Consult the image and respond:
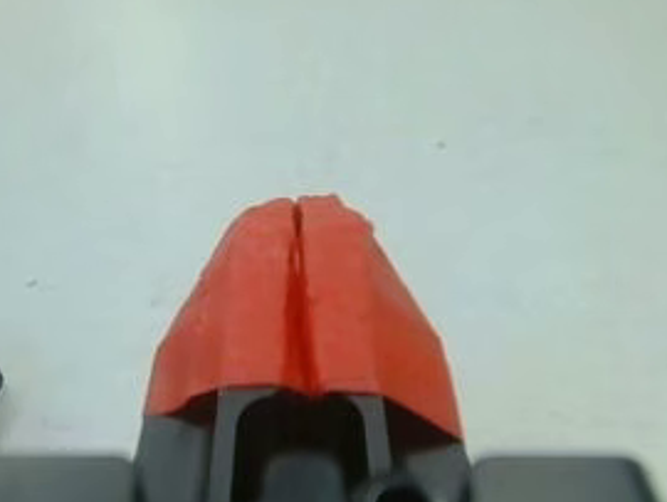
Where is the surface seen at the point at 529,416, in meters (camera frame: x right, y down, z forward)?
(0.045, 0.038, 0.171)

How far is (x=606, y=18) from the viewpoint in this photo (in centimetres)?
36.5

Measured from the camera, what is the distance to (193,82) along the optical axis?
34.7 centimetres

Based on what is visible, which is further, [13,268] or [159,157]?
[159,157]

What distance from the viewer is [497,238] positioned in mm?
228

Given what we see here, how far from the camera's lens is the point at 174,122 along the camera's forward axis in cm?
31.2

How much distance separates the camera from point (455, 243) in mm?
227

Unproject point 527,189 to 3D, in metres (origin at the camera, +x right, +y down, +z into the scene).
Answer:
(0.064, -0.020, 0.249)

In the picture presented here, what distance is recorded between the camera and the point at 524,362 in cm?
18.5

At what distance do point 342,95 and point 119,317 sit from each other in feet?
0.508

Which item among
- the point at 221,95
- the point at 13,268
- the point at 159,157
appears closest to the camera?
the point at 13,268

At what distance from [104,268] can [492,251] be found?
0.121 meters

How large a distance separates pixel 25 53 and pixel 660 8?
0.325m

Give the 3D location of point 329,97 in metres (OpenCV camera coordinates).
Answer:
(-0.002, -0.066, 0.321)

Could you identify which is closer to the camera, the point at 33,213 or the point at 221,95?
the point at 33,213

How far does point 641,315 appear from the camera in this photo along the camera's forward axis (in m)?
0.196

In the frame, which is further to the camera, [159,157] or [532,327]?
[159,157]

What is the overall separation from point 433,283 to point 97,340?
0.097 metres

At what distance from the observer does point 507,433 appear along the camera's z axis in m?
0.167

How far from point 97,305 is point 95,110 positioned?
0.475ft

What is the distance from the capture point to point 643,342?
188 millimetres

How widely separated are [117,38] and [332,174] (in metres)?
0.201

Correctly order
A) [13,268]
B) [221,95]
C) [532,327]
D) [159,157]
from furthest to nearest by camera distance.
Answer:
[221,95] → [159,157] → [13,268] → [532,327]
